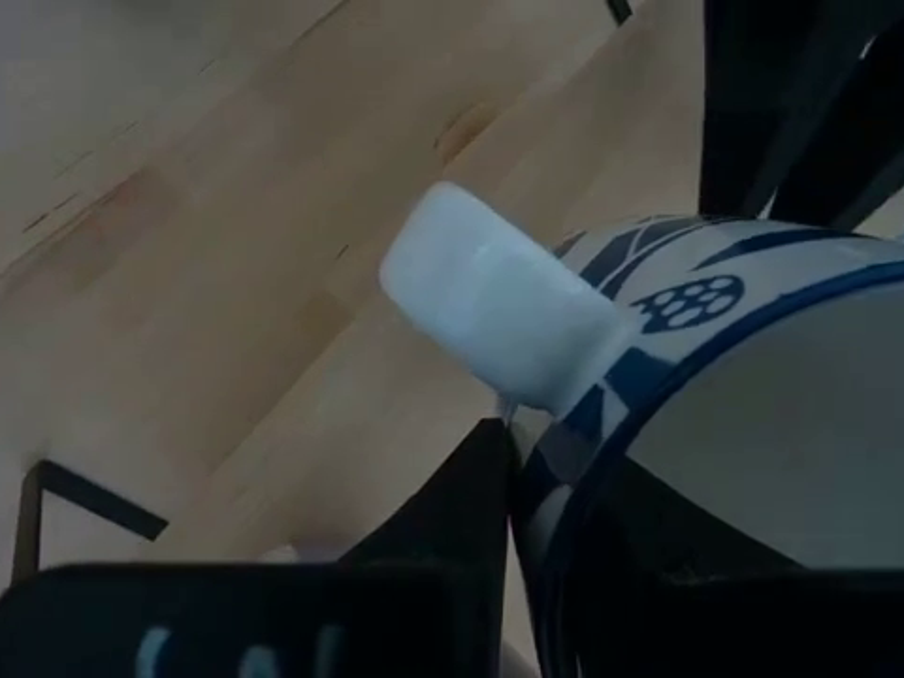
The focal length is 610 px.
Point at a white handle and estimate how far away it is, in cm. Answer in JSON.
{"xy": [486, 292], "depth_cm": 7.5}
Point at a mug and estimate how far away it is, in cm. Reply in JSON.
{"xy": [846, 452], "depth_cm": 10.2}
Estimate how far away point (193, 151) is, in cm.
26.6
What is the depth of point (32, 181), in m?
0.24
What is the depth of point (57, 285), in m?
0.25
